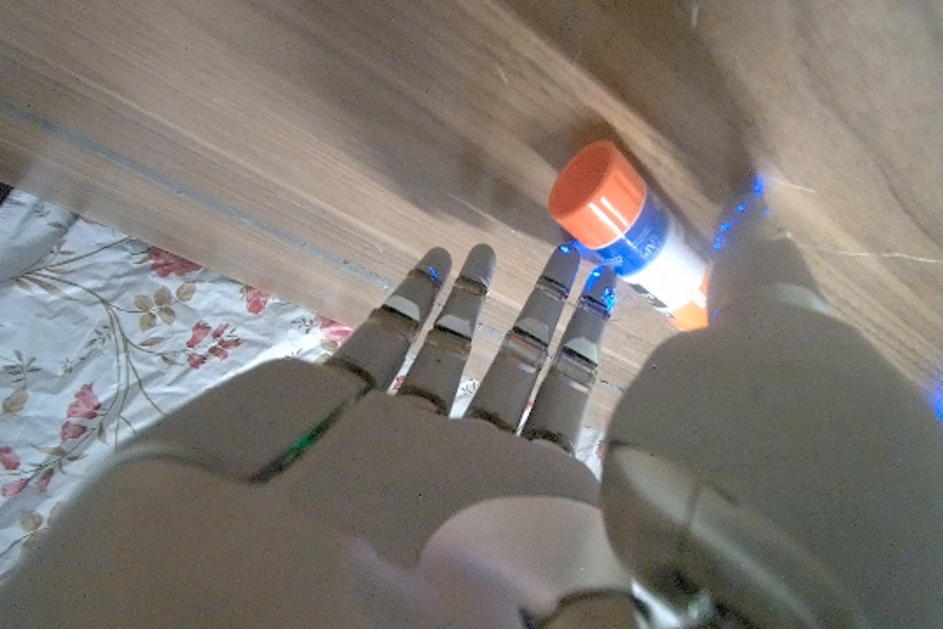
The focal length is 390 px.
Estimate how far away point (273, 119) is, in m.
0.167
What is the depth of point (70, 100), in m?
0.205
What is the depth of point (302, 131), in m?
0.168
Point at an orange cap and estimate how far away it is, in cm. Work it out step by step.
Location: (598, 194)
Edge pixels: (567, 164), (629, 226)
Size in the image = √((629 - 567)² + (226 - 164)²) = 88 px
Actual size ≈ 2.7 cm
Distance from the camera = focal length · actual size / size in the image = 390 · 2.7 / 88 = 12.0 cm
